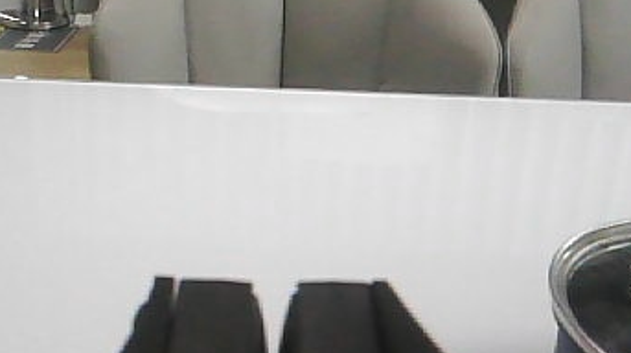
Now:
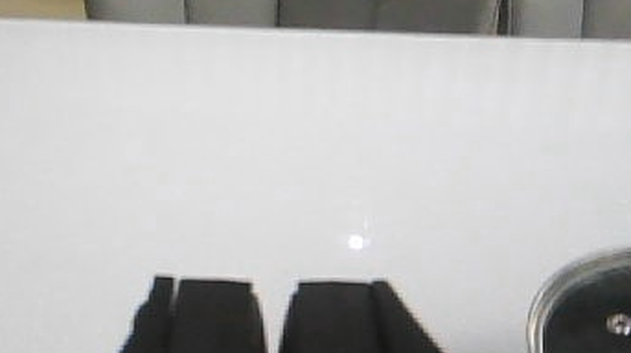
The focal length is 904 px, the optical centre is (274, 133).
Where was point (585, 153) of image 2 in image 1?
[595, 186]
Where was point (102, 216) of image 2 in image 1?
[107, 234]
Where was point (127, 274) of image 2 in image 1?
[133, 283]
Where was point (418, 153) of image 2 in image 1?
[426, 185]
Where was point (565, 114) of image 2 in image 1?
[572, 156]
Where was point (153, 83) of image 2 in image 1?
[159, 129]
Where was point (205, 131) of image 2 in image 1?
[211, 167]
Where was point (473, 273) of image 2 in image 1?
[488, 283]
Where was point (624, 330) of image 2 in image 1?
out of view
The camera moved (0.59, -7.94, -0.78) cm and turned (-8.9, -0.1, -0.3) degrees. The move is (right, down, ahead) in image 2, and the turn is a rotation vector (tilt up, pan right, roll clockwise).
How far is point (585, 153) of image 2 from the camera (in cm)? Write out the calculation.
In image 1: (595, 186)
Lens distortion: small
Corrected for the turn = (595, 186) rotated by (8.9, 0.1, 0.3) degrees = (598, 47)
Parallax in y = 47 - 153 = -106 px
Pixels from centre = 47 - 133 = -86 px
Depth = (focal length * move down - pixels from centre * move ahead) / parallax = (904 * (-7.94) - (-86) * (-0.78)) / (-106) = (-7177.76 - 67.08) / (-106) = -7244.84 / (-106) = 68.3 cm
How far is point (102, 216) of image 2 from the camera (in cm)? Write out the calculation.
In image 1: (107, 234)
Lens distortion: small
Corrected for the turn = (107, 234) rotated by (8.9, 0.1, 0.3) degrees = (109, 92)
Parallax in y = 92 - 216 = -124 px
Pixels from centre = 92 - 133 = -41 px
Depth = (focal length * move down - pixels from centre * move ahead) / parallax = (904 * (-7.94) - (-41) * (-0.78)) / (-124) = (-7177.76 - 31.98) / (-124) = -7209.74 / (-124) = 58.1 cm
